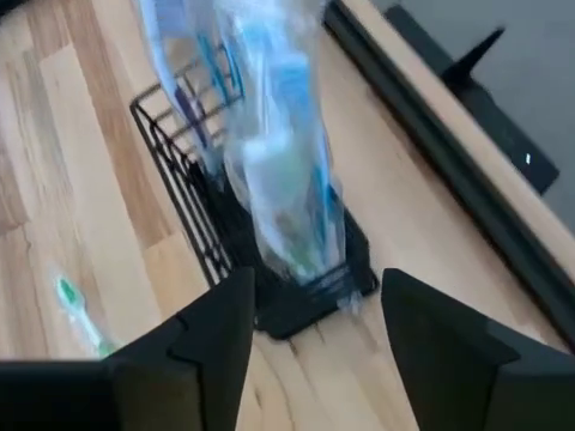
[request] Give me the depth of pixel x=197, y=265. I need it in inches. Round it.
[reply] 12 inches.
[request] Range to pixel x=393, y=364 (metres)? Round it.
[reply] 0.25 metres.
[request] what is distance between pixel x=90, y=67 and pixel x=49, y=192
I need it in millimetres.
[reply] 140 millimetres.
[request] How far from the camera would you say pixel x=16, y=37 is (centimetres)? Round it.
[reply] 44 centimetres.
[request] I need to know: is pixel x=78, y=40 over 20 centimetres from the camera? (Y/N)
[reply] Y.
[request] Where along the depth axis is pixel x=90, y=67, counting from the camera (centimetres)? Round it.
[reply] 40 centimetres.
